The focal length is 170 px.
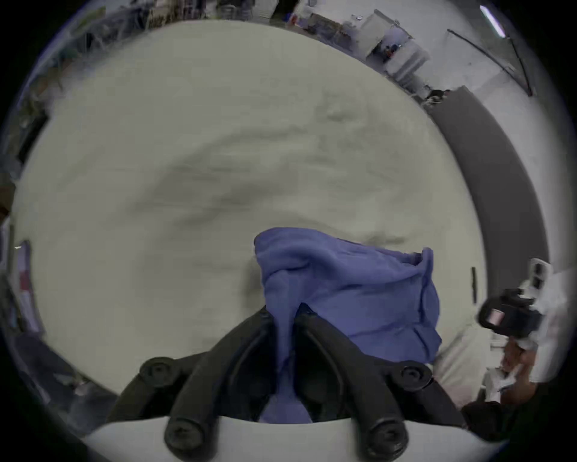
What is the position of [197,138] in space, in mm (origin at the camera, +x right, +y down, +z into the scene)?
(-117, -120, 179)

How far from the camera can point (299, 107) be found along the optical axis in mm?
253

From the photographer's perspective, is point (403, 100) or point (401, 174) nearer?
point (401, 174)

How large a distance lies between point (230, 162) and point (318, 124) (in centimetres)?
16.9

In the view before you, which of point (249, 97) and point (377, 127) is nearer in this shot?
point (249, 97)

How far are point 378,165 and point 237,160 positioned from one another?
0.256 m

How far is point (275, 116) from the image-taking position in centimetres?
22.7

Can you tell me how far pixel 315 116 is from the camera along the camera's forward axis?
0.259 metres

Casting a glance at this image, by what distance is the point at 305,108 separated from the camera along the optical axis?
25.7cm

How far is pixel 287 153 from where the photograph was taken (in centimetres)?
21.9

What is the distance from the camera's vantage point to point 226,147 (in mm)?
189

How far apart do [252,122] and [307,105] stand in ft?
0.418

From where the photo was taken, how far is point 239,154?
195mm

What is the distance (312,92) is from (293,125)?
15.1 centimetres

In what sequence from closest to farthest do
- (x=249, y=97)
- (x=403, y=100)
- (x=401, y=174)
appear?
(x=249, y=97) < (x=401, y=174) < (x=403, y=100)

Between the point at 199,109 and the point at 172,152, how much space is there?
0.082 m

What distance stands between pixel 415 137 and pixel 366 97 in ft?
0.769

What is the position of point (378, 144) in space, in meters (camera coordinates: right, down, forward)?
(0.198, -0.191, 0.310)

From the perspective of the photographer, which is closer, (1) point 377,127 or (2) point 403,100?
(1) point 377,127

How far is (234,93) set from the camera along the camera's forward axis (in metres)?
0.216

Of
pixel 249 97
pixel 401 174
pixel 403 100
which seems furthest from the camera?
pixel 403 100

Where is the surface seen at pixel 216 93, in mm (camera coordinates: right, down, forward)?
(-119, -228, 205)

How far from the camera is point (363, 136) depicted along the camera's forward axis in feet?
0.967
